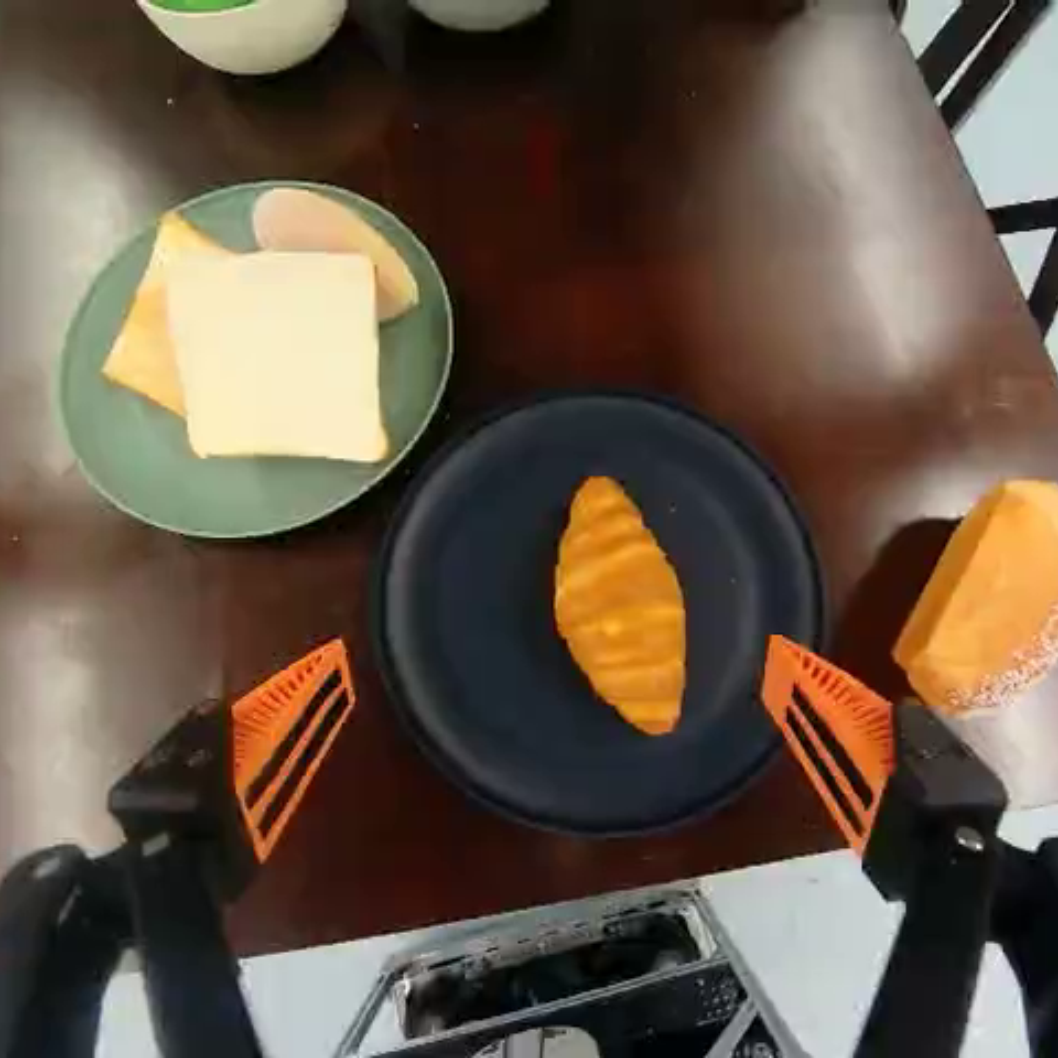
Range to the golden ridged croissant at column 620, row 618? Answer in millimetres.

Approximately 267 millimetres.

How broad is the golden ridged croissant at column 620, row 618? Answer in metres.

Approximately 0.066 metres.

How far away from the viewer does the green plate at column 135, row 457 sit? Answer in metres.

Approximately 0.333 metres.

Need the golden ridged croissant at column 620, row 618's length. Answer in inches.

Approximately 4.8 inches.

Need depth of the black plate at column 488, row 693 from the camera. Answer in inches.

Approximately 11.8 inches.

